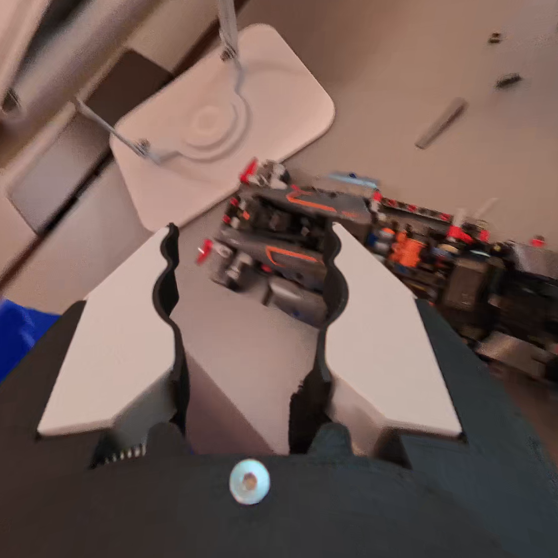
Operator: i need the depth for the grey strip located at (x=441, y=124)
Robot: The camera sees the grey strip located at (x=441, y=124) at a depth of 0.272 m.
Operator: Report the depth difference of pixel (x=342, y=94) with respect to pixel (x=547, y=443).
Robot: Relative to the camera, pixel (x=342, y=94) is deeper than pixel (x=547, y=443) by 0.074 m.
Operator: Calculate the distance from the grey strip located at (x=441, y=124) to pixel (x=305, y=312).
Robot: The segment joining the grey strip located at (x=441, y=124) and pixel (x=305, y=312) has a length of 0.195 m.
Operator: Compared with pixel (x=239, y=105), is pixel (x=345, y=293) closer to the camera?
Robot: yep
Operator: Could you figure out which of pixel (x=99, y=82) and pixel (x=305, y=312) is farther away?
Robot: Between pixel (x=99, y=82) and pixel (x=305, y=312), the greater distance from the camera belongs to pixel (x=99, y=82).
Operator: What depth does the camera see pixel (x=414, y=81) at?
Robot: From the lens, pixel (x=414, y=81) is about 0.290 m away.
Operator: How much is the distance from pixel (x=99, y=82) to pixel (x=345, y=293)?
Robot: distance from pixel (x=99, y=82) to pixel (x=345, y=293) is roughly 0.470 m
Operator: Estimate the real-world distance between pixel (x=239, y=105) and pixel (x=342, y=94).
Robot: Pixel (x=239, y=105) and pixel (x=342, y=94) sit about 0.104 m from each other.
